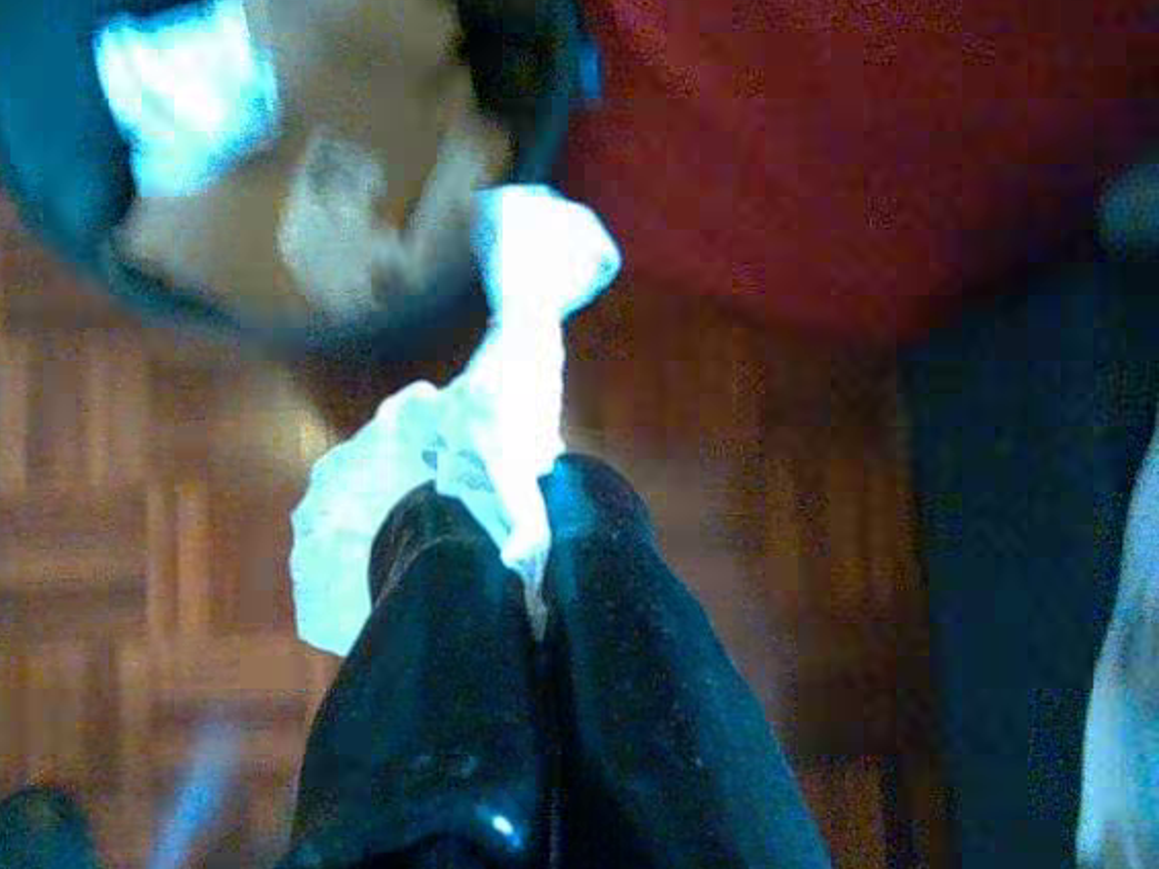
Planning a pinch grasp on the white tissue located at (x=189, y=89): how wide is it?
3.6 in.

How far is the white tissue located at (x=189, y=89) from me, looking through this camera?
18.2 in.

